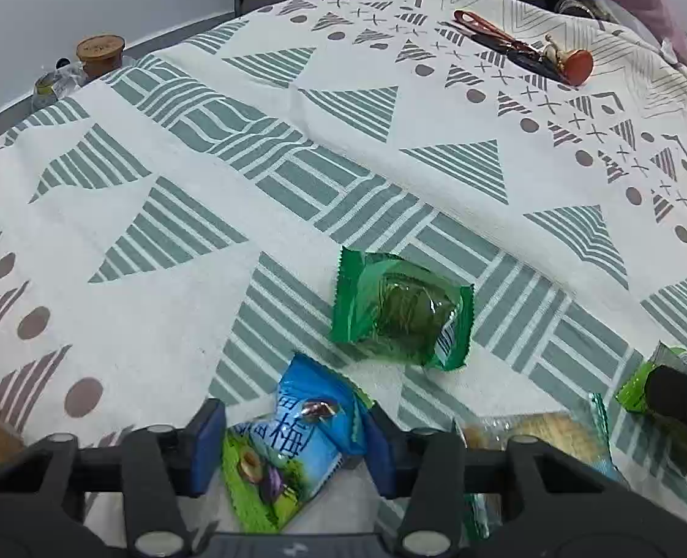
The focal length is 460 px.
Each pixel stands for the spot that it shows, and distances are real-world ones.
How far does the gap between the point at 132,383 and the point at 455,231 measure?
0.170 meters

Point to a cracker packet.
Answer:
(540,430)

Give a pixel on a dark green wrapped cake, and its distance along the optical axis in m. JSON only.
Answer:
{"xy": [400, 310], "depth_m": 0.169}

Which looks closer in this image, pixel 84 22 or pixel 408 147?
pixel 408 147

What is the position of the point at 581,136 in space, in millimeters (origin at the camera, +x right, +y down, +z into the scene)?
(192, -114, 315)

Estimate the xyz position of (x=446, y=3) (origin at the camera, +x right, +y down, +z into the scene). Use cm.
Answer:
(12.9, -32.4, 45.8)

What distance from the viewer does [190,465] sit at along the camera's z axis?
3.66 inches

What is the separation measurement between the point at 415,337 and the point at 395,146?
0.147 metres

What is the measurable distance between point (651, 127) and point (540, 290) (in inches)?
11.97

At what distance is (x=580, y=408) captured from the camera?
0.172 metres

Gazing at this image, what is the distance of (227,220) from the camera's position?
8.75 inches

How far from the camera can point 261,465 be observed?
0.133 metres

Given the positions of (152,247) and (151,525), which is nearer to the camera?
(151,525)

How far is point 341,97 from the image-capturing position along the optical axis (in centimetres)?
30.0

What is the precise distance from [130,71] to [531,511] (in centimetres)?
37.1

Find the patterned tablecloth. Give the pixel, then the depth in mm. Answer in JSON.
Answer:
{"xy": [237, 188], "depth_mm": 237}

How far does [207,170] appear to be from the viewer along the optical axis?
0.243 metres

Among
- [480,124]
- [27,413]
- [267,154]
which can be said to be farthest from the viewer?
[480,124]

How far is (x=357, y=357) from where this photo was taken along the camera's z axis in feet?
0.600

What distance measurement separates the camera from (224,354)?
0.177 m
